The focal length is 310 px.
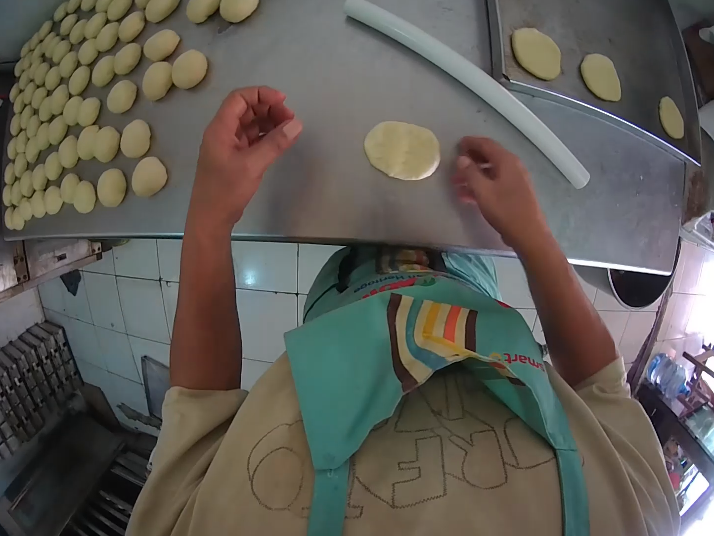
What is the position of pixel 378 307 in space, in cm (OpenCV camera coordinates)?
(1.8, 3.3, 25.8)

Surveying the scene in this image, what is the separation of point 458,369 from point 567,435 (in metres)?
0.112

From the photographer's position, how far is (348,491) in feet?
0.479

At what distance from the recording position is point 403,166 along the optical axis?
35.8 cm

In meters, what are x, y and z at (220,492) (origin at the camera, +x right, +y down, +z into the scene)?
(-0.092, 0.149, 0.146)

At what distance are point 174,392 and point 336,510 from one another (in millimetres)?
225

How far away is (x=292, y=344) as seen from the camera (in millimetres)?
234

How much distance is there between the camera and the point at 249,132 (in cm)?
27.7

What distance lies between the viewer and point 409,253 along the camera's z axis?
46.8 cm

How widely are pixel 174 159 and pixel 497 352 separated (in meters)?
0.507

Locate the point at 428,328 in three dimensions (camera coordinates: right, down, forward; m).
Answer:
(0.068, 0.057, 0.277)

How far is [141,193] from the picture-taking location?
38.2 centimetres

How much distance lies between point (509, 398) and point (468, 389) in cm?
3.9

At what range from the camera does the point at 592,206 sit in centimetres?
36.1

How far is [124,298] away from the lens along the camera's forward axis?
60.56 inches

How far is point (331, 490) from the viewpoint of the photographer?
5.73 inches
